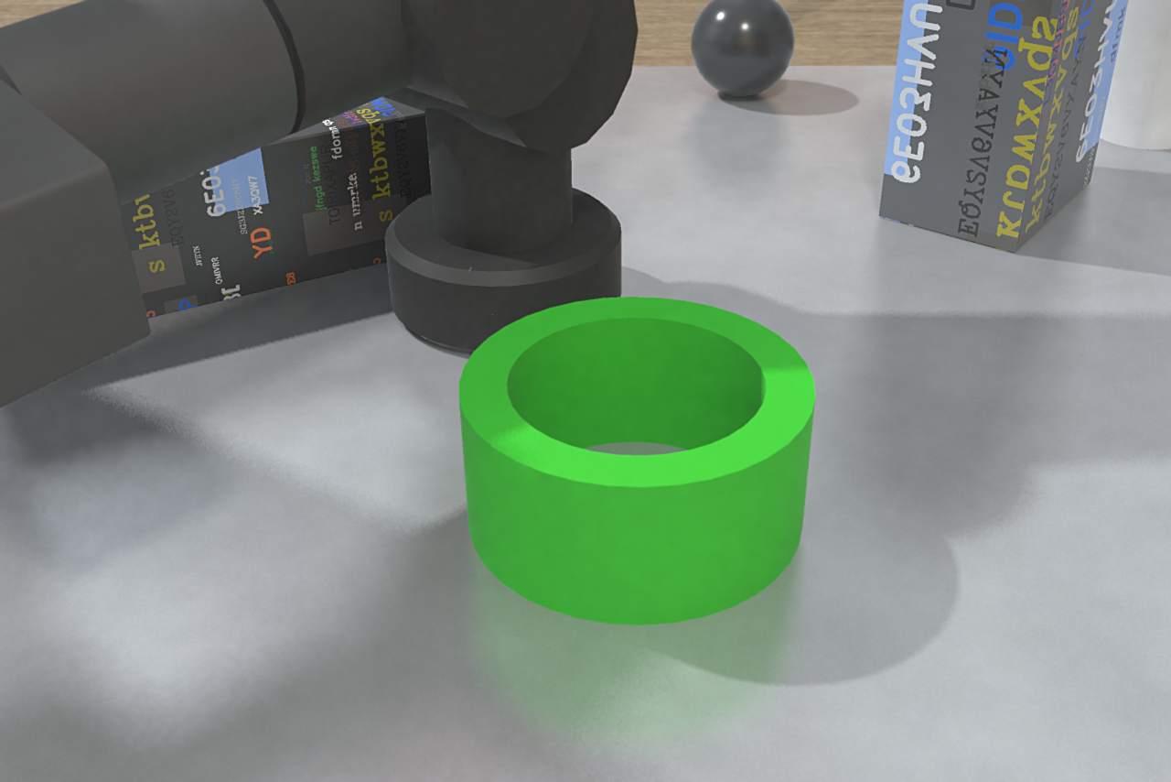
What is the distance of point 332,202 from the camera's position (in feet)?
1.735

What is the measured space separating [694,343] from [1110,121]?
0.355 m

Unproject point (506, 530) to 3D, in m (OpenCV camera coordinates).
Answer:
(-0.022, 0.039, 0.365)

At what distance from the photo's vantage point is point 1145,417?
17.63 inches

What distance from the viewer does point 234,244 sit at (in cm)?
51.7

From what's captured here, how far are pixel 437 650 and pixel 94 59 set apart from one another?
7.03 inches

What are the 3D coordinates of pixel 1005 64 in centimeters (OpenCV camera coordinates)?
(16.9, -13.1, 52.0)

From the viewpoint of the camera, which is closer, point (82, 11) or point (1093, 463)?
point (82, 11)

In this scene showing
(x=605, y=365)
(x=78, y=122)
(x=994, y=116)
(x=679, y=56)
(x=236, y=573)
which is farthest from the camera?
(x=679, y=56)

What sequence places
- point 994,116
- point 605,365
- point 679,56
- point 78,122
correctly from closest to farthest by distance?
point 78,122
point 605,365
point 994,116
point 679,56

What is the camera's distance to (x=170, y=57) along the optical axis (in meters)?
0.341

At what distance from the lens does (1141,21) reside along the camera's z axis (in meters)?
0.617

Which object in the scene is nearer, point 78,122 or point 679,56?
point 78,122

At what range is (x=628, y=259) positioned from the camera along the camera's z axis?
554 millimetres

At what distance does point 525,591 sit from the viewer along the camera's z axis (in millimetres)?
371

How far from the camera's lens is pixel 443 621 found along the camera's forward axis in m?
0.365

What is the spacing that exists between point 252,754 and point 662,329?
0.585 feet

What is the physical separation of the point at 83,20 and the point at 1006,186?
1.212 feet

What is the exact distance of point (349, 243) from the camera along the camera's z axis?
21.31 inches

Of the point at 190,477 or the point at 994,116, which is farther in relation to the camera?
the point at 994,116

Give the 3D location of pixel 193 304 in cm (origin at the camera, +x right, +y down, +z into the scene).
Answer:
(-15.8, -3.5, 52.1)

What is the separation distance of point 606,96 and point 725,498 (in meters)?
0.182

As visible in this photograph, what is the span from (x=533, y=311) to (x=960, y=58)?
210 mm
